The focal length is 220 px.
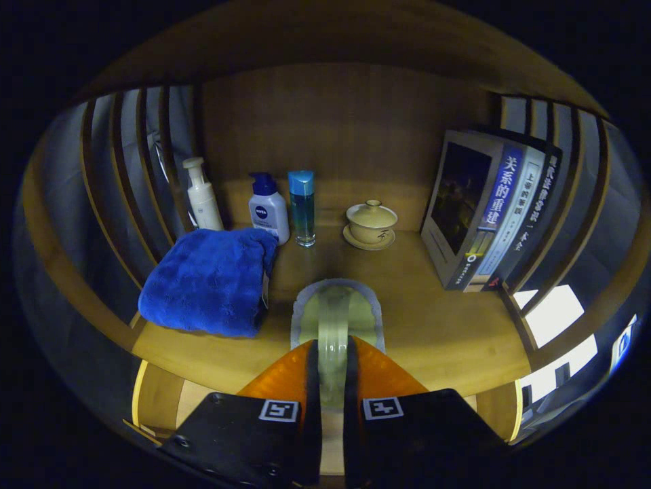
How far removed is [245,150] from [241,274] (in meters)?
0.276

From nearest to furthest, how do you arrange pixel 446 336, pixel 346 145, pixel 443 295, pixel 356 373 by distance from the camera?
pixel 356 373, pixel 446 336, pixel 443 295, pixel 346 145

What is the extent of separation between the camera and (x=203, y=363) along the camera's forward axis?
184 millimetres

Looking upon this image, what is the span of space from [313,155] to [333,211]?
0.429ft

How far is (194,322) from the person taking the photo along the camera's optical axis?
19.4 centimetres

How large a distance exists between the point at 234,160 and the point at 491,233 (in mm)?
446

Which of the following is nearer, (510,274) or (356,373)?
(356,373)

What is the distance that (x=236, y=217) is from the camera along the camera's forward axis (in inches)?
18.12

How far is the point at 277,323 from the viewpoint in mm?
244

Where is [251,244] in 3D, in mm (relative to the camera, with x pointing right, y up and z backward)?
(-97, 1, -276)

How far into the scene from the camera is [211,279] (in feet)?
0.755

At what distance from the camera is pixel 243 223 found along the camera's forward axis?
46.6cm

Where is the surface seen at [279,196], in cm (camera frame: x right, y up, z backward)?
(-7.5, 9.0, -34.6)

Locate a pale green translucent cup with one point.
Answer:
(337, 319)

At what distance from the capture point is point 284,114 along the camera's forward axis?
1.007 feet

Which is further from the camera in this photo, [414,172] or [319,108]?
[414,172]

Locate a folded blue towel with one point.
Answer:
(208,278)

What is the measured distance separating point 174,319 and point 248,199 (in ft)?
1.030

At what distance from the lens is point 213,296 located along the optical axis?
0.696 feet
